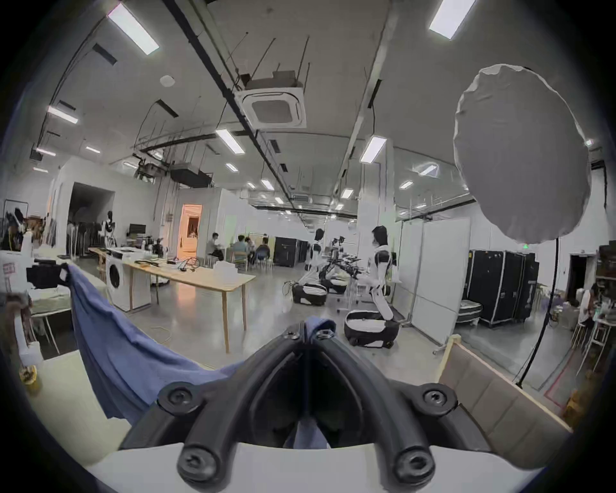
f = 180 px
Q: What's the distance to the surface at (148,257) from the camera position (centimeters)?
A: 191.5 cm.
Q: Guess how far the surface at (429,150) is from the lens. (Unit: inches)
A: 198.4 in.
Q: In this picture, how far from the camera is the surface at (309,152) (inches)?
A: 274.7 in.
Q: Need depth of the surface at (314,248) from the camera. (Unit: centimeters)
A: 351.9 cm.
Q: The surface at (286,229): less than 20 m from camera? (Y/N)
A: Y.
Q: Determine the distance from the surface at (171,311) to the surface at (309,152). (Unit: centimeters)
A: 721.0 cm.
